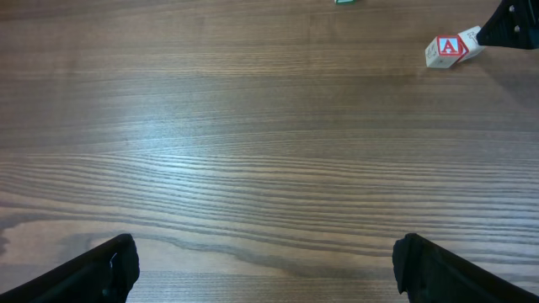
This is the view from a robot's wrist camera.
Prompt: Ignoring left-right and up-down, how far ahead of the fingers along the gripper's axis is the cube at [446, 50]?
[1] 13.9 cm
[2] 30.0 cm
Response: [2] 30.0 cm

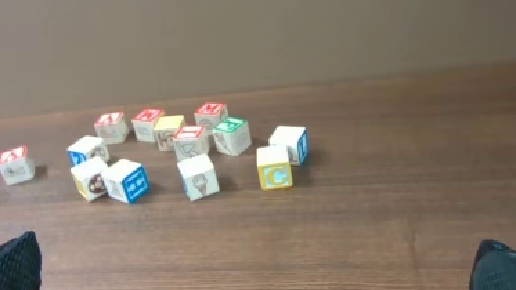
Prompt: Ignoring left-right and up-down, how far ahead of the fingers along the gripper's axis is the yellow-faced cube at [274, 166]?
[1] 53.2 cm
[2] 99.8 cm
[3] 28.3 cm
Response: [3] 28.3 cm

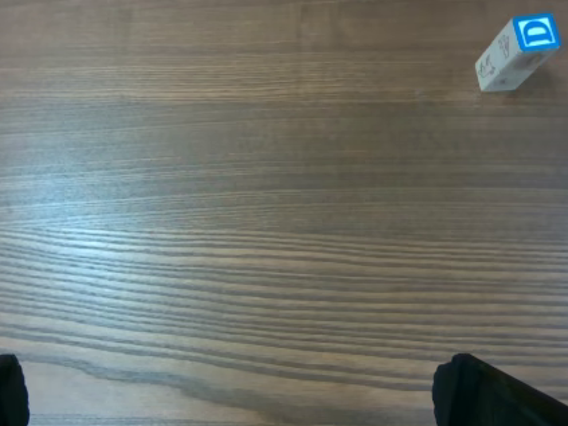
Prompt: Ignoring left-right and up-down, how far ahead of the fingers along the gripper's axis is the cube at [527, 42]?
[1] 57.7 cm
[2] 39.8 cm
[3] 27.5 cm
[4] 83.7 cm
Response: [3] 27.5 cm

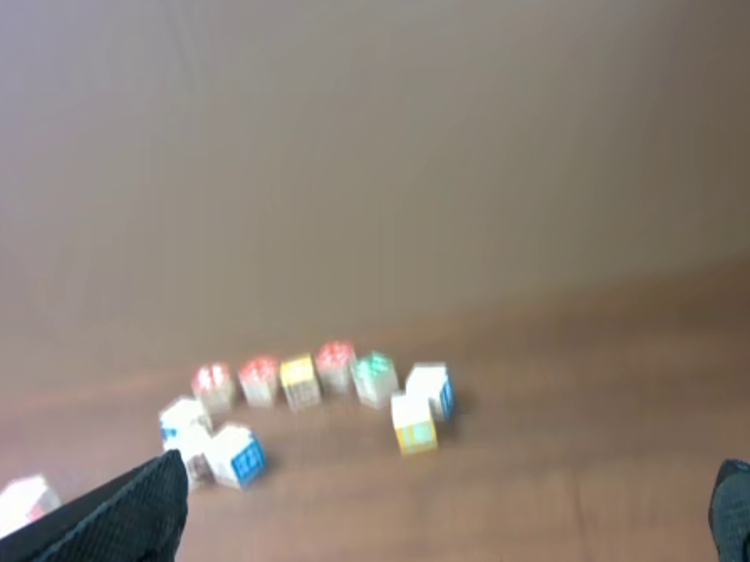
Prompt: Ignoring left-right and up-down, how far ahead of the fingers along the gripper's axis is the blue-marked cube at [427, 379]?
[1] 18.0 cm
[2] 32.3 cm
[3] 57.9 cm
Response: [2] 32.3 cm

